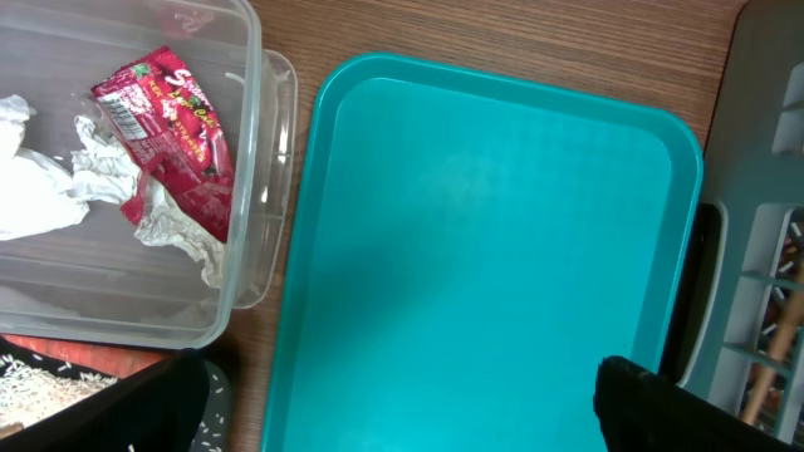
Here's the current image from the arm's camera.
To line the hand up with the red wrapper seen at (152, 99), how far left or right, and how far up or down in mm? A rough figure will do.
Needs 167 mm to the left and 30 mm up to point at the red wrapper seen at (152, 99).
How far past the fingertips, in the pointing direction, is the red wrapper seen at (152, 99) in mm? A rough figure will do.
209 mm.
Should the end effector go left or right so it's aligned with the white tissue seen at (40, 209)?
Hmm, left.
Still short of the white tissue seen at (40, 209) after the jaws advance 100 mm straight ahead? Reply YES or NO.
YES.
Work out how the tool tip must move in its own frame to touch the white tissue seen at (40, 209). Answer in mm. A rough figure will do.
Measured from the fingertips in the tool frame, the white tissue seen at (40, 209) lies 249 mm to the left, 39 mm down and 183 mm forward.
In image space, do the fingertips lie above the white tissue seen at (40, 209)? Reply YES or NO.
NO.
